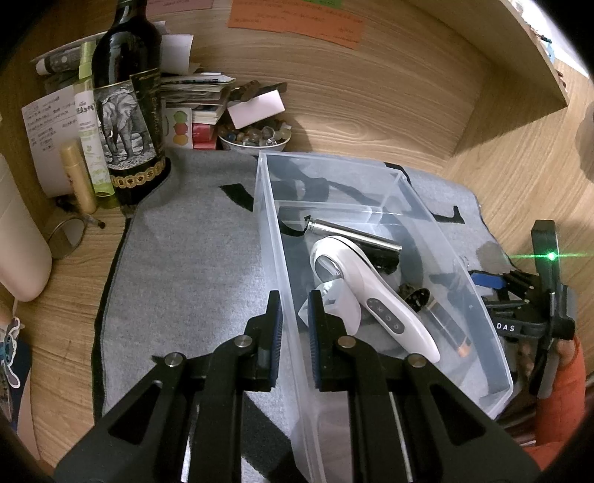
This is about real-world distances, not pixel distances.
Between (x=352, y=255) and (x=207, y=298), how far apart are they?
123mm

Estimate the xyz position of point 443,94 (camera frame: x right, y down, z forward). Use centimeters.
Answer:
(30.3, -30.2, 32.5)

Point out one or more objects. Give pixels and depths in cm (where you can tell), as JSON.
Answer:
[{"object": "slim green-capped bottle", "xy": [91, 130]}, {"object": "gold tube", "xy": [77, 176]}, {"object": "wooden back panel", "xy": [371, 93], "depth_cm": 33.0}]

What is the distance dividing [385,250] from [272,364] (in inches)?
7.22

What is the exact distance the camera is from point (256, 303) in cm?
18.2

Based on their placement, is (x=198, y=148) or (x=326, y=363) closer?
(x=326, y=363)

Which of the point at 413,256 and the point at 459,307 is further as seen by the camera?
the point at 413,256

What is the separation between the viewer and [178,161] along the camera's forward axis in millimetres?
239

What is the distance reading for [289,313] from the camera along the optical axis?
108 millimetres

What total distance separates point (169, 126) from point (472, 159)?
1.901 ft

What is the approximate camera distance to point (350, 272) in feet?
0.57

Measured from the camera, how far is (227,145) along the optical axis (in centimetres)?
27.7

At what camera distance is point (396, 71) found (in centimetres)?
29.5

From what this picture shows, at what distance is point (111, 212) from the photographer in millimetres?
216

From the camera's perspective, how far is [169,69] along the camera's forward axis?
0.17 meters

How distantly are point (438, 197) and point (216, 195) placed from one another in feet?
1.29

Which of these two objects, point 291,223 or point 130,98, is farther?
point 291,223

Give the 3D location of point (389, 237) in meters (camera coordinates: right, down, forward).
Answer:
(0.108, -0.004, 0.253)
